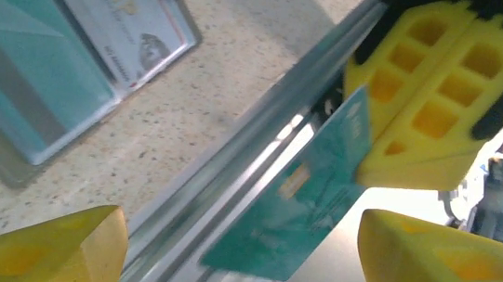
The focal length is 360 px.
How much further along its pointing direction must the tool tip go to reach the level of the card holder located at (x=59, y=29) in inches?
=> 4.9 inches
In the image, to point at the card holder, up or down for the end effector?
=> Up
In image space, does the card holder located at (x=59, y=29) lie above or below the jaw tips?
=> Above
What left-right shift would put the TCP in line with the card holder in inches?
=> Left: 4.0 inches
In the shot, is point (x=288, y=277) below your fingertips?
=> Yes
